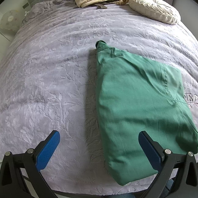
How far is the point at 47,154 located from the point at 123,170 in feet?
0.449

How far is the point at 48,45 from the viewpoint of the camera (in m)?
0.336

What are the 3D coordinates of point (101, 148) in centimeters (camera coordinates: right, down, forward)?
(0.5, 11.5, 19.7)

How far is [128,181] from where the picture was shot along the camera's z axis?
0.118 m

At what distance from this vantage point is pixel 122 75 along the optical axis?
0.200m

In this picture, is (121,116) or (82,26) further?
(82,26)

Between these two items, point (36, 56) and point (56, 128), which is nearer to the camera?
point (56, 128)

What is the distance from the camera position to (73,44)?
309 mm

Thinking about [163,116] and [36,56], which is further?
[36,56]

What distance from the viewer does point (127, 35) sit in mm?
287

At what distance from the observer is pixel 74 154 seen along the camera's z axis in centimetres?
20.1

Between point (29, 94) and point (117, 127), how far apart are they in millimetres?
317

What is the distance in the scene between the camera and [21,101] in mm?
277

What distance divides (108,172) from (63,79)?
28.8 cm

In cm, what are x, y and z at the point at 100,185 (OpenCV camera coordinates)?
(0.5, 21.9, 16.6)

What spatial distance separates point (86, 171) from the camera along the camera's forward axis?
183 mm

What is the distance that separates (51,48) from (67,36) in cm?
8.6
